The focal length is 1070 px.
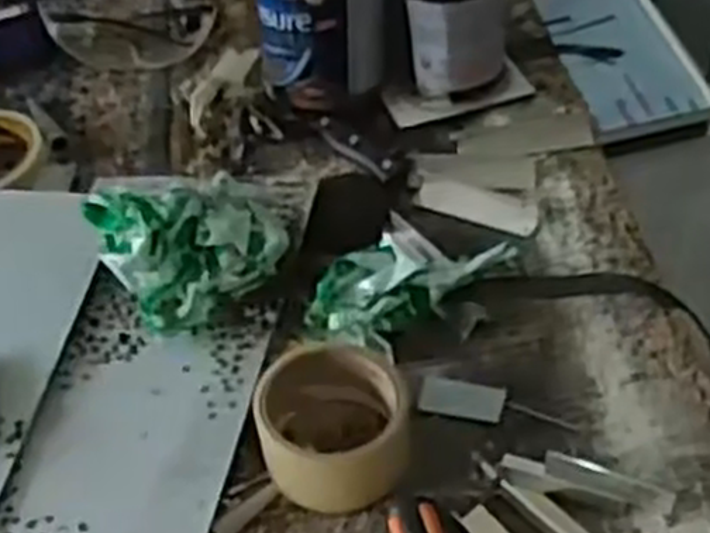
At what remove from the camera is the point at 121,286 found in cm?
73.6

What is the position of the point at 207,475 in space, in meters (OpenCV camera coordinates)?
(-0.085, 0.122, 0.616)

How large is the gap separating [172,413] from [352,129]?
299 millimetres

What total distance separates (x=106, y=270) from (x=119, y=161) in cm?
14.1

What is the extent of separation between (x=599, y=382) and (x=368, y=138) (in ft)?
0.95

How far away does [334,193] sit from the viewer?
2.584 feet

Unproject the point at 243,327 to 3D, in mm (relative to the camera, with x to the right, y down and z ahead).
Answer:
(-73, 41, 704)

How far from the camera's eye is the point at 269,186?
79.2cm

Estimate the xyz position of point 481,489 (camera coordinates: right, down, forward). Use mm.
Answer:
(73, 129, 603)

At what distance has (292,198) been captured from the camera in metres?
0.78

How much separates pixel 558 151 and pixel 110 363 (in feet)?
1.17

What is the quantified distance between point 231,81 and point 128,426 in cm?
37.3

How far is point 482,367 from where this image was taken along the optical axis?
667 mm

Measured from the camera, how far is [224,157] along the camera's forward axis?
852 millimetres

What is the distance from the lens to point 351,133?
849 mm

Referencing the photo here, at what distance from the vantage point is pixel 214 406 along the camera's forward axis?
650 millimetres

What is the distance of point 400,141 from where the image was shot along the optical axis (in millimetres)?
835

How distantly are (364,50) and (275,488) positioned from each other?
1.193 ft
